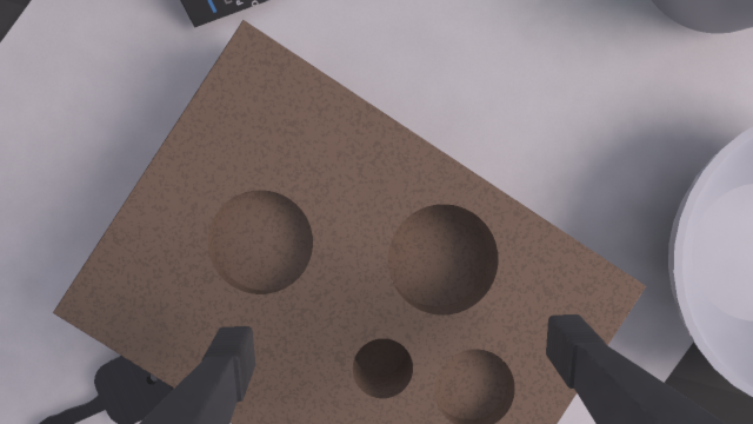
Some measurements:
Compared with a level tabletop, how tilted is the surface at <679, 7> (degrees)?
83
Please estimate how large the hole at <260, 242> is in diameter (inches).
1.4
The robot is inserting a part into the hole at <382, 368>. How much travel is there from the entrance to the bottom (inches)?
0.9
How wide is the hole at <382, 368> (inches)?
0.8
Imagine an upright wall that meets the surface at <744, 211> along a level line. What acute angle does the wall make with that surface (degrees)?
90
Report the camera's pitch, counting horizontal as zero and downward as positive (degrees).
87
